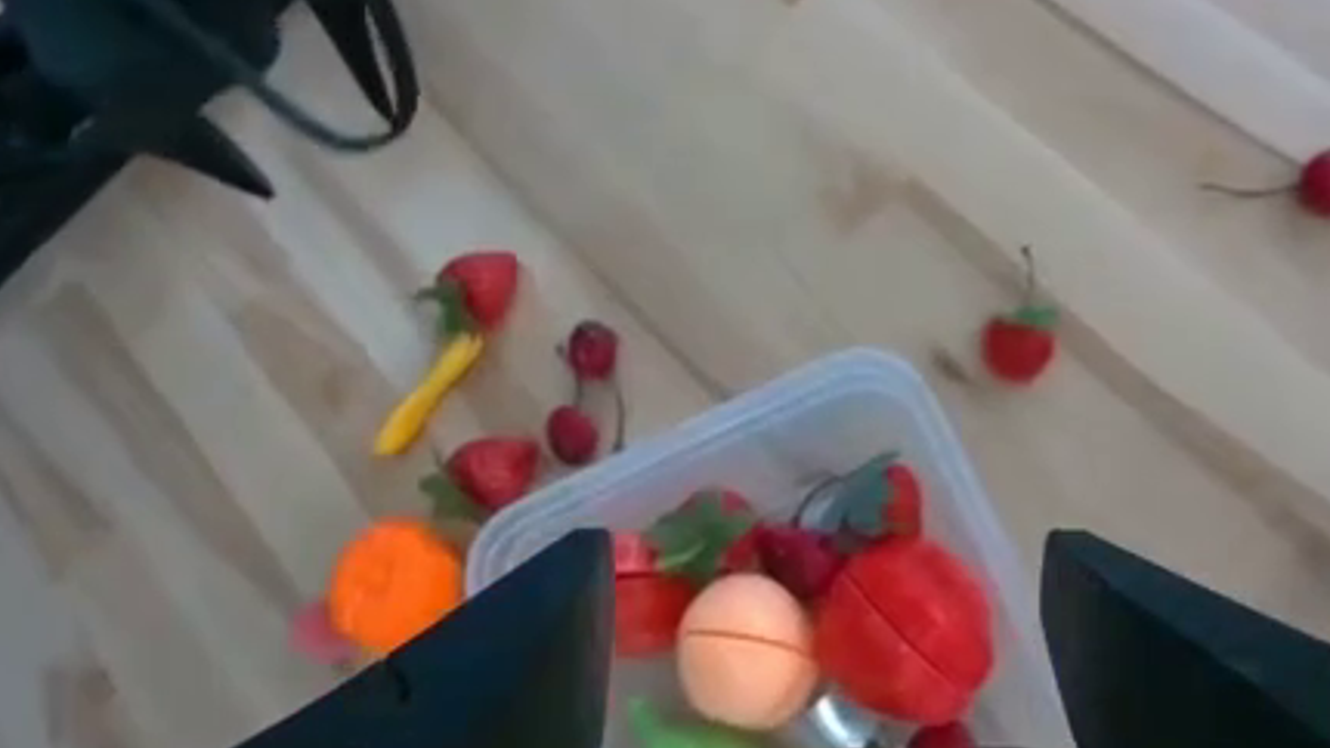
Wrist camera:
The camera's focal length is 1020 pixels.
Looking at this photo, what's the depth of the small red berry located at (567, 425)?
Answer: The estimated depth of the small red berry located at (567, 425) from the camera is 40.3 cm.
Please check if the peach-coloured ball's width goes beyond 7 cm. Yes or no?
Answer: no
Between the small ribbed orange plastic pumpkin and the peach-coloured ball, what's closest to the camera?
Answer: In this photo, of the small ribbed orange plastic pumpkin and the peach-coloured ball, the one closer to the camera is the peach-coloured ball.
